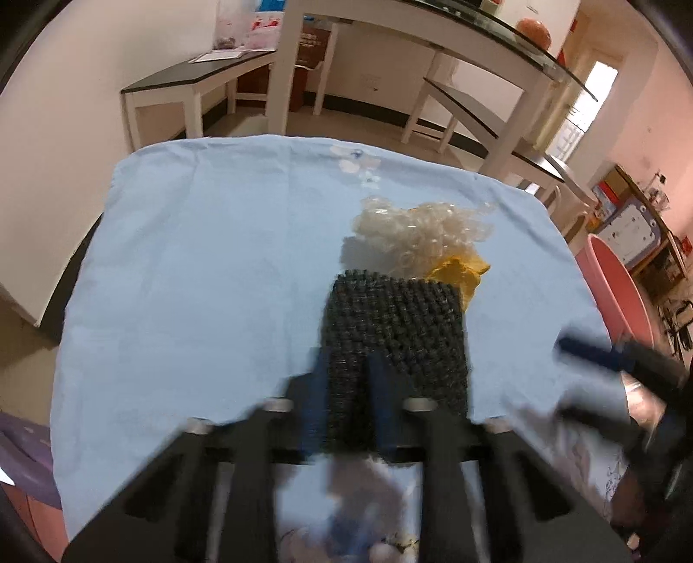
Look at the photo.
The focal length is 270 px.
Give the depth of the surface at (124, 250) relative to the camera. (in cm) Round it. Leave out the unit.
13
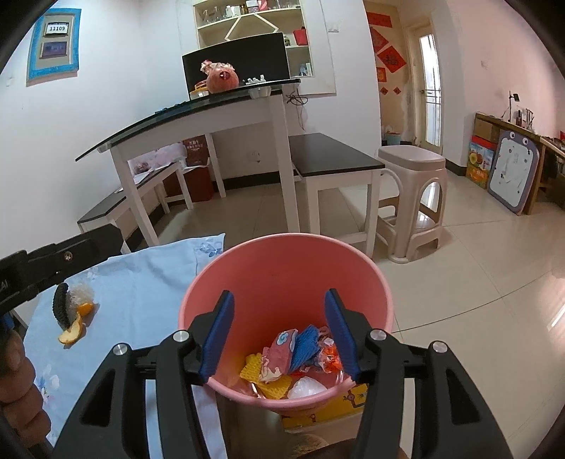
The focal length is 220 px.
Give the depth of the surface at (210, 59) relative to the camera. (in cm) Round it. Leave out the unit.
104
